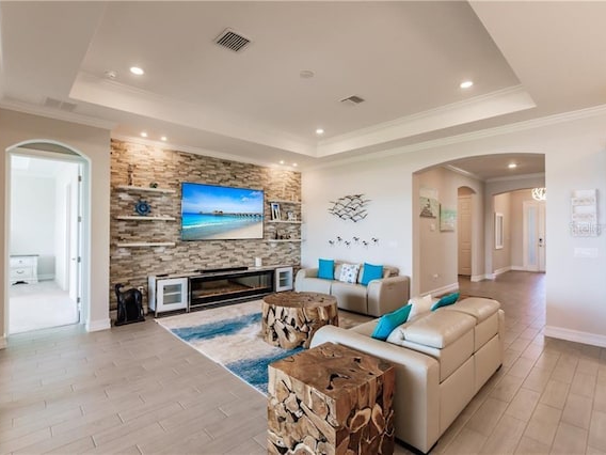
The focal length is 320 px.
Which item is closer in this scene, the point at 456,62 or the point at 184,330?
the point at 456,62

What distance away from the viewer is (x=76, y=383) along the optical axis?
2.87 metres

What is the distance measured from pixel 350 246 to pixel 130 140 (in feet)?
14.7

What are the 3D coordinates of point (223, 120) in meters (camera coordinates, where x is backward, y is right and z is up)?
(-4.91, -1.24, 1.66)

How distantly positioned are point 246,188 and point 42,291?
5231mm

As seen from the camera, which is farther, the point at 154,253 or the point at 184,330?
the point at 154,253

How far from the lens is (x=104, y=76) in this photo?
3597 millimetres

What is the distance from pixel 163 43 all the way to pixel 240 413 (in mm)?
3348

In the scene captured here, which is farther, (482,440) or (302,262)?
(302,262)

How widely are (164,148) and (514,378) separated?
5.69m

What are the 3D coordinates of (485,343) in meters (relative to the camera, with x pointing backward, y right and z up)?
(-2.90, 1.62, -1.03)

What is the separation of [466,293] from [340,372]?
21.6ft

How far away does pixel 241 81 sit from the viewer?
3807mm

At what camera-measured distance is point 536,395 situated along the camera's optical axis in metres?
2.82

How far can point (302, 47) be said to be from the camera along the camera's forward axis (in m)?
3.11

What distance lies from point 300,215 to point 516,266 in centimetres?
864

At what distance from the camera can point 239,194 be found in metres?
6.41

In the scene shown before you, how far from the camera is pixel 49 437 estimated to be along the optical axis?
215 centimetres

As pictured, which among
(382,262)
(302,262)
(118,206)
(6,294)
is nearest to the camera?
(6,294)

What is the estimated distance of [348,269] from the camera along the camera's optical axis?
5.98 m

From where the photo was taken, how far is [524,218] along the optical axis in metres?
11.5

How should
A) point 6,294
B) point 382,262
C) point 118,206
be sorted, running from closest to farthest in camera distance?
point 6,294, point 118,206, point 382,262

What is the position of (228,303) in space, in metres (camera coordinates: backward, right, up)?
(-5.80, -1.36, -1.39)
